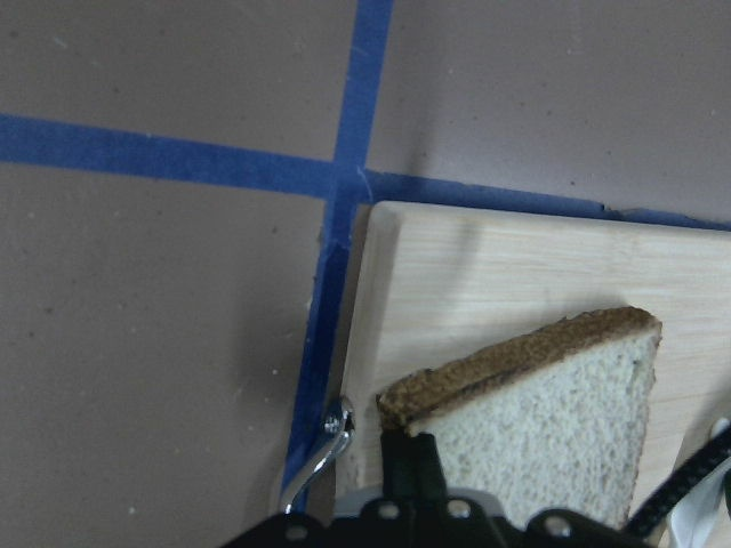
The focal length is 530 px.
Looking through the camera, point x=447, y=413 is about 15.3 cm away.
The distance from the camera to point x=29, y=401 is 12.9 cm.
With point x=151, y=212 set to zero depth, point x=594, y=219 sits at 6.8 cm.
